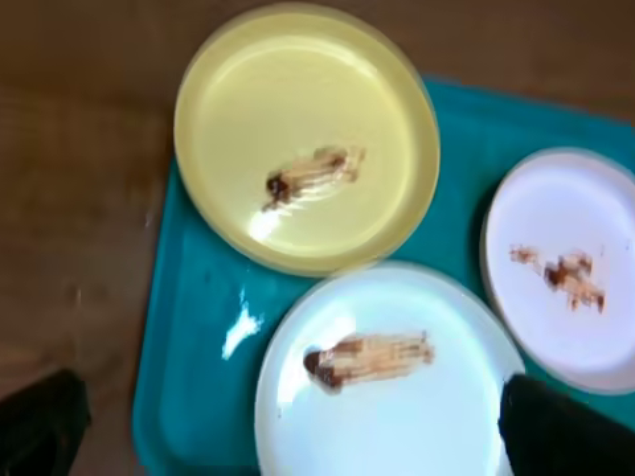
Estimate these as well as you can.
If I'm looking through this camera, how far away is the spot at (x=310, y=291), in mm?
About 287 mm

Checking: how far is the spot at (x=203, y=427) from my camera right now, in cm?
About 25.5 cm

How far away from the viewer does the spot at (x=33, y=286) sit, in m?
About 0.249 m

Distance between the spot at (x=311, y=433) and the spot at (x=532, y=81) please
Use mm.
About 357 mm

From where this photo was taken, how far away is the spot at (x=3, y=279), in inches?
About 9.7 in

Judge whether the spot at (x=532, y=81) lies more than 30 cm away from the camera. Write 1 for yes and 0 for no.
1

